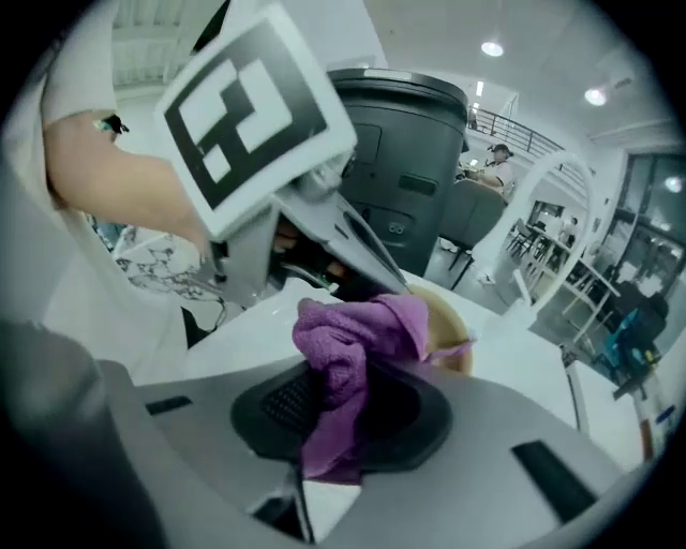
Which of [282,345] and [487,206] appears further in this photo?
[487,206]

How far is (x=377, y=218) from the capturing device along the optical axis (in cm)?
52.8

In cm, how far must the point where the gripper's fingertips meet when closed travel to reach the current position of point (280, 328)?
17.8

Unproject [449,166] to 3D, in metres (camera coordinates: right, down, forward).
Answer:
(0.325, -0.321, 0.392)

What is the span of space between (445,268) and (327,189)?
5.396 feet

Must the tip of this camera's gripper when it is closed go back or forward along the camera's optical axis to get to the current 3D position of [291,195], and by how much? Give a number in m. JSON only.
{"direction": "back", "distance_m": 0.037}

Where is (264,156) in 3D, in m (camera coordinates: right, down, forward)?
(-0.031, -0.045, 0.052)

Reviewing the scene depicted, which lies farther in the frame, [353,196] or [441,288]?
[353,196]

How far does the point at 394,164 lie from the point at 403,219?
0.176 metres

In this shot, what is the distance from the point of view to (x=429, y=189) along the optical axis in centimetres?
43.5

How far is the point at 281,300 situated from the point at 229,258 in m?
0.210

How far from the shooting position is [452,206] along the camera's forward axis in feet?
2.645

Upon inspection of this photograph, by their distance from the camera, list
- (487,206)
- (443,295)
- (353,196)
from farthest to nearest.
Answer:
(487,206)
(353,196)
(443,295)

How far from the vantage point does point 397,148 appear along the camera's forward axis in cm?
39.3

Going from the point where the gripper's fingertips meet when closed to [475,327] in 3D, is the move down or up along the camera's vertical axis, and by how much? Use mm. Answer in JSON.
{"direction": "down", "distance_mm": 73}

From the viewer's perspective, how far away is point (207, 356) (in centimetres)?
18.3

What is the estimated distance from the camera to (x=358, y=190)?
0.497 meters

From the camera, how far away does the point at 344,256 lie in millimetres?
97

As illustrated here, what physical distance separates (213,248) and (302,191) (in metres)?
0.060

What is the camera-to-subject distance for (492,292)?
3.942 feet

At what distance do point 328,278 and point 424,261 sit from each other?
0.580m

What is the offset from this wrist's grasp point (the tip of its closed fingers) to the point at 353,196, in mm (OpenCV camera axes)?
(39, -303, 407)

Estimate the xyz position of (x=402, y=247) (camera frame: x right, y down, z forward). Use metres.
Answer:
(0.212, -0.087, 0.560)

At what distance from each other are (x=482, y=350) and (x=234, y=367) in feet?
1.482

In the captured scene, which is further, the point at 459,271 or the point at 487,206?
the point at 459,271

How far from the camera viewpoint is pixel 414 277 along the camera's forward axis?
1.253 ft

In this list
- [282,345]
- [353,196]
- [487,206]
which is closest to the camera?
[282,345]
